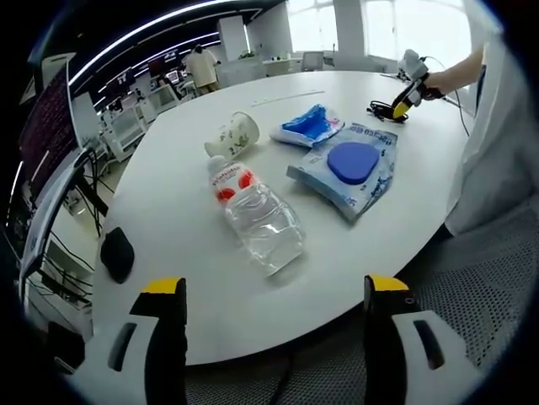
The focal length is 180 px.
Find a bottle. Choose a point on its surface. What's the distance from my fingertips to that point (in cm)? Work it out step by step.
Where the fingertips would meet: at (272, 269), depth ~ 12.4 cm
Bottle: at (263, 219), depth ~ 15.9 cm
Forward = object depth - fingertip depth = 15.9 - 12.4 = 3.5 cm
Right of the fingertips ~ -0.8 cm
Down from the fingertips ~ -3.3 cm
Straight-line distance = sqrt(forward**2 + right**2 + down**2) = sqrt(3.5**2 + (-0.8)**2 + (-3.3)**2) = 4.9 cm
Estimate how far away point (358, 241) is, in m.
0.17
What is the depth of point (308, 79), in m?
0.76
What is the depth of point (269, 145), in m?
0.32
